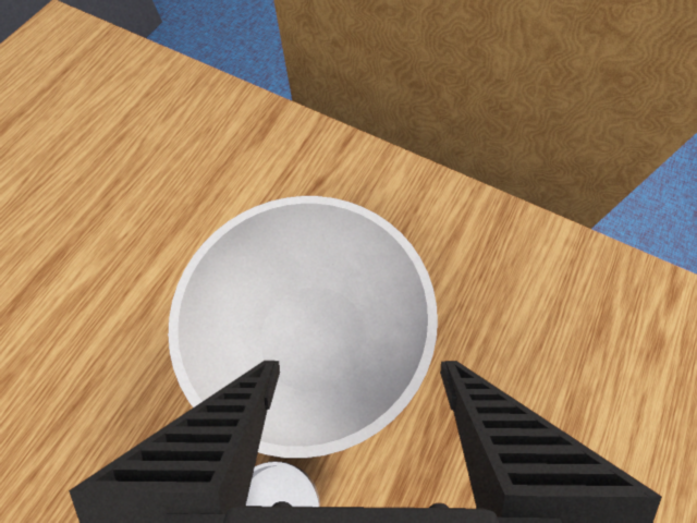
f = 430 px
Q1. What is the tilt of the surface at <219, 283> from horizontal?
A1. about 68°

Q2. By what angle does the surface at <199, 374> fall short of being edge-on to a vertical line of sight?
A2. about 10°

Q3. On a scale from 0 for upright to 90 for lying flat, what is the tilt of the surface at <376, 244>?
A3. about 14°

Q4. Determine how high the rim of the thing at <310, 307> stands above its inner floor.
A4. about 60 mm

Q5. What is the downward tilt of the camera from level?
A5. about 67°

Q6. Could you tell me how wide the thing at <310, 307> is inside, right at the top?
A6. about 132 mm

